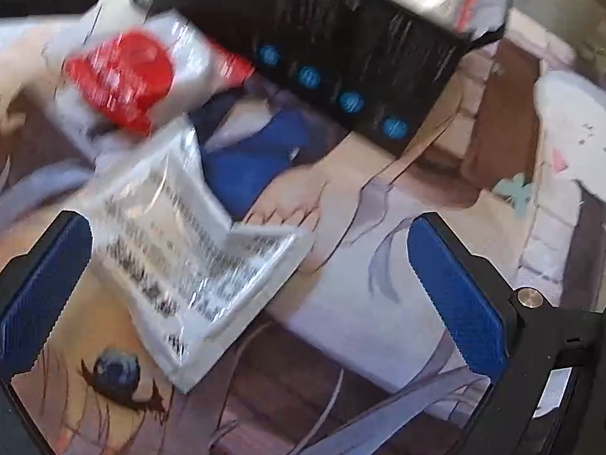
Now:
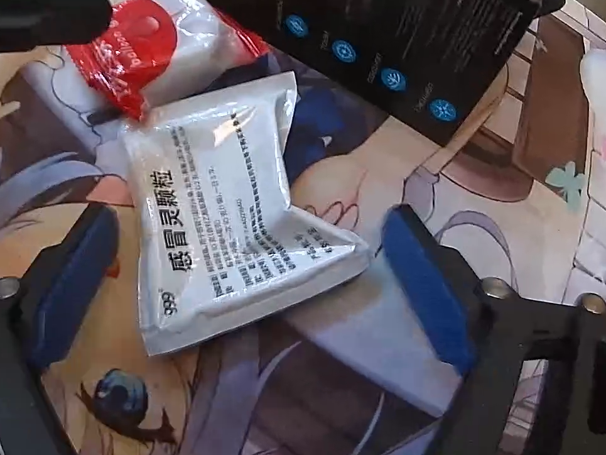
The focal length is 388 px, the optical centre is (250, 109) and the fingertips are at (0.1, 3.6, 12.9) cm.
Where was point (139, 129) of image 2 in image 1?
[134, 145]
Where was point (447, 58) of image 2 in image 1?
[395, 85]
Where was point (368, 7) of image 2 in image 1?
[329, 41]
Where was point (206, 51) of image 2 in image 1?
[192, 77]
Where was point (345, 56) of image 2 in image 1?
[309, 82]
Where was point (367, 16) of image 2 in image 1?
[328, 48]
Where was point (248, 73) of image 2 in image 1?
[230, 95]
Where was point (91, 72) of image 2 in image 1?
[91, 92]
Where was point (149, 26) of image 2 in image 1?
[148, 57]
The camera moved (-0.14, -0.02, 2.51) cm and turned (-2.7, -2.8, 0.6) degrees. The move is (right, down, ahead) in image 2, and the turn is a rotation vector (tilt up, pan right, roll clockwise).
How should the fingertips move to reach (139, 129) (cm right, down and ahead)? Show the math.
Same point in image 1: (134, 145)
Lens distortion: too large to triangulate
Depth: about 13.1 cm
Right of the camera: about -3.9 cm
Down from the camera: about 0.7 cm
From the fingertips = (right, down, depth) - fingertips = (-3.9, 0.7, 13.1) - (0.1, 3.6, 12.9) = (-4.0, -2.9, 0.2) cm
Would the fingertips close on that exact spot? no
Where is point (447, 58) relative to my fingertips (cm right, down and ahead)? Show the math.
Same point in image 1: (395, 85)
Lens distortion: too large to triangulate
Depth: about 11.5 cm
Right of the camera: about 6.5 cm
Down from the camera: about -1.7 cm
From the fingertips = (right, down, depth) - fingertips = (6.5, -1.7, 11.5) - (0.1, 3.6, 12.9) = (6.4, -5.3, -1.4) cm
Would the fingertips close on that exact spot? no
